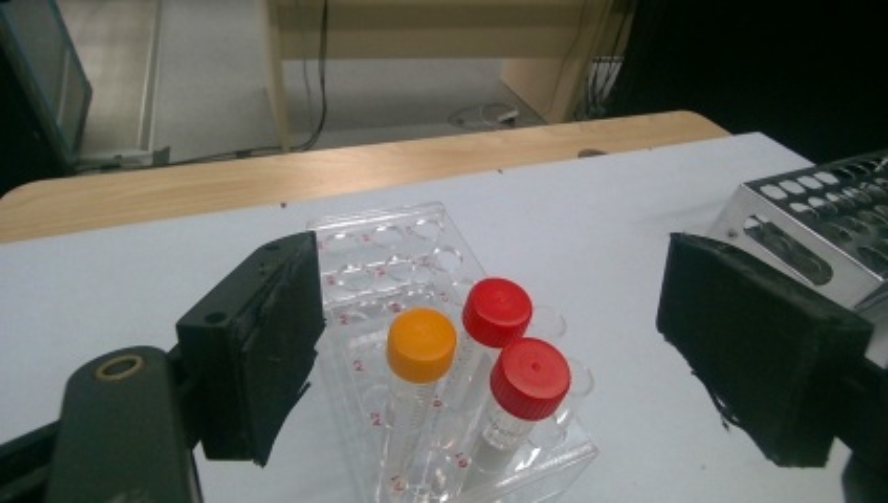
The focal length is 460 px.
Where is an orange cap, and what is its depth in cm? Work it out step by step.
Pixel: (419, 348)
Opposite edges: (422, 309), (422, 382)
Apparent span = 382 - 309 = 73 px
True span ≈ 2.2 cm
Distance from the camera = focal length · true span / apparent span = 460 · 2.2 / 73 = 13.9 cm
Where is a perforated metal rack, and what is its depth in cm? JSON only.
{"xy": [803, 216], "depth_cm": 30.6}
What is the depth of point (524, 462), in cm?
16.2
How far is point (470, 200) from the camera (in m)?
0.394
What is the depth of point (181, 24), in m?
2.355
